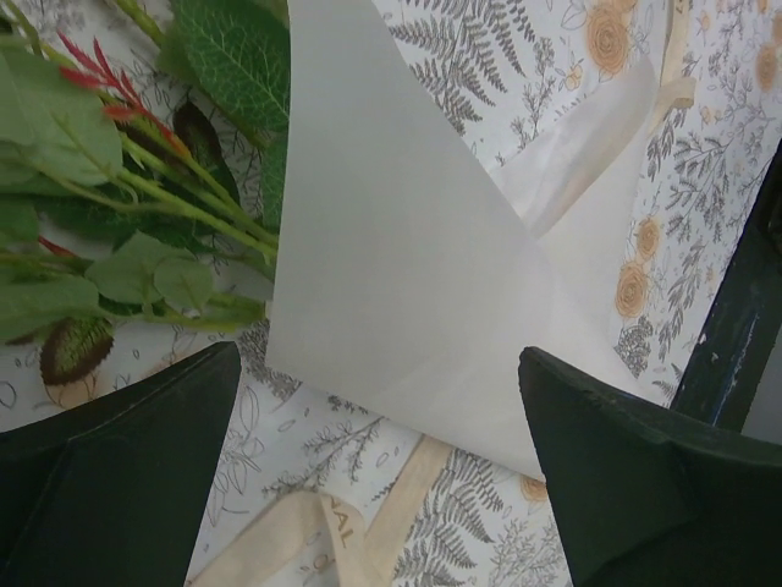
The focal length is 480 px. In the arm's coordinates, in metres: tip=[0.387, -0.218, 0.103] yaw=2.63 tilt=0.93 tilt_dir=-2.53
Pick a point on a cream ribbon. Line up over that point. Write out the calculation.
Cream ribbon: at (277, 535)
Spot straight below the gripper: (287, 326)
Offset right in the image ≈ -0.005 m
Offset up in the image ≈ -0.101 m
Image right, in the arm's axes = (cos(yaw), sin(yaw)) = (cos(2.63), sin(2.63)) = (-0.872, 0.490)
Image up, in the arm's axes = (-sin(yaw), cos(yaw)) = (-0.490, -0.872)
Move = offset right × image right + offset up × image up = -0.005 × (-0.872, 0.490) + (-0.101) × (-0.490, -0.872) = (0.054, 0.086) m
New position = tip + move = (0.387, -0.218) + (0.054, 0.086) = (0.441, -0.132) m
Length of the move = √(0.054² + 0.086²) = 0.102 m
Already lined up (within 0.02 m)? 0.102 ≥ 0.02, so no
